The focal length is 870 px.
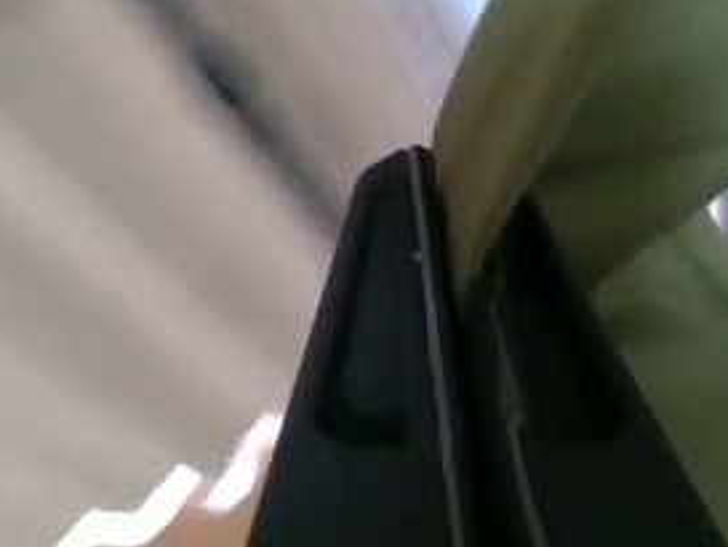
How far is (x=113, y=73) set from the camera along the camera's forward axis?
35.20 inches

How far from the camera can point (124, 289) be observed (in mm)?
1140

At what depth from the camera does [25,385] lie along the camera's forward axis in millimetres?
1236

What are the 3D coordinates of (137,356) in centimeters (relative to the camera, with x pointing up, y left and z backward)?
(-11.7, 32.3, -124.5)

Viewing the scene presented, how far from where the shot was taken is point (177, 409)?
1.367 m

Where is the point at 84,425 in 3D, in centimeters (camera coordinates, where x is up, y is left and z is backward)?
(-23.1, 42.8, -134.0)

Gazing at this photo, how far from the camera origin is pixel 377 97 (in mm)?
993

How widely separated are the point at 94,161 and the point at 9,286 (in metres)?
0.230

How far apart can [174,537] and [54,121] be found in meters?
0.837

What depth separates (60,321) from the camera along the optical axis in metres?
1.154

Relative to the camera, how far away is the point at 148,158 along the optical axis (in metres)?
0.990

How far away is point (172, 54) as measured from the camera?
89.0 cm

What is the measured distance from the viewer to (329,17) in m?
0.898

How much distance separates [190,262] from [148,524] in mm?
592

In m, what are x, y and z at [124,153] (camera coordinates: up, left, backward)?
(0.136, 0.272, -0.976)
